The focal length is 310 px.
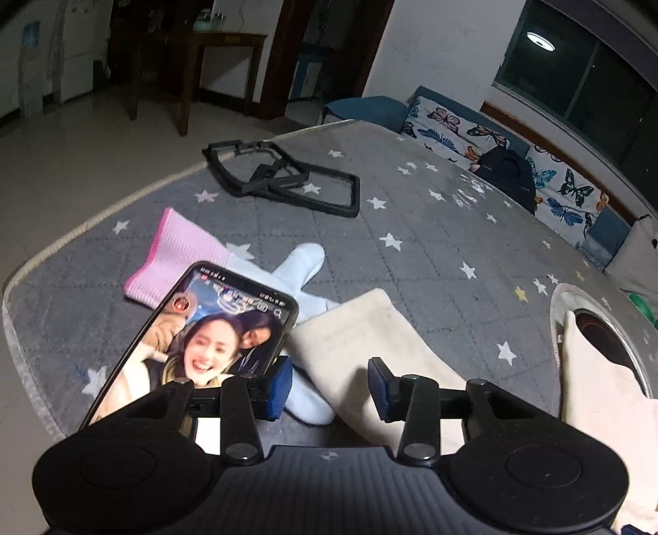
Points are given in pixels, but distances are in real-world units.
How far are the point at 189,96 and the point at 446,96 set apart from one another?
1.701 metres

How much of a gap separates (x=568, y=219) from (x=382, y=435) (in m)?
1.893

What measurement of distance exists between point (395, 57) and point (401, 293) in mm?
2084

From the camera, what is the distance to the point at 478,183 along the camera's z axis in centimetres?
52.8

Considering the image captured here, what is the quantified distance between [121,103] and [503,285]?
3618 millimetres

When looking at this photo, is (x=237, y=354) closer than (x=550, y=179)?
Yes

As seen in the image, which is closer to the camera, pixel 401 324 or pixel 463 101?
pixel 401 324

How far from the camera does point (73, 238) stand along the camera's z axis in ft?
0.630

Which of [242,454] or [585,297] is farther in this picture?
[585,297]

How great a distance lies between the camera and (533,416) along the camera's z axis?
66 mm

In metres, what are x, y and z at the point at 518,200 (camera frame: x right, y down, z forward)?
(0.957, -0.460, 1.309)

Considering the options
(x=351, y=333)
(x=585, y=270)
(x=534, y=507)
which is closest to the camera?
(x=534, y=507)

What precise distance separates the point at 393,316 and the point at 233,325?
10.0 cm

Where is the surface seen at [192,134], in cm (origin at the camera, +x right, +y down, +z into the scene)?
(-102.3, -114.1, 187.4)

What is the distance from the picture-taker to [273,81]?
6.886 ft

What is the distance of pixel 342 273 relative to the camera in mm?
246

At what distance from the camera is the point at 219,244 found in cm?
20.4

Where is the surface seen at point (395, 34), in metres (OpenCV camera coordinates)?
(0.428, -1.697, 1.469)

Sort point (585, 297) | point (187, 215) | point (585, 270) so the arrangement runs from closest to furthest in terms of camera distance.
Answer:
point (187, 215) → point (585, 297) → point (585, 270)

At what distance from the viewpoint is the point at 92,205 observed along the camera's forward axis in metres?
1.166

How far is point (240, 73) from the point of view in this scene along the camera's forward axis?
2.105 metres

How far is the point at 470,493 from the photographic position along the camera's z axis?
42mm

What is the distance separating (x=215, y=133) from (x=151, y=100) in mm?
1303
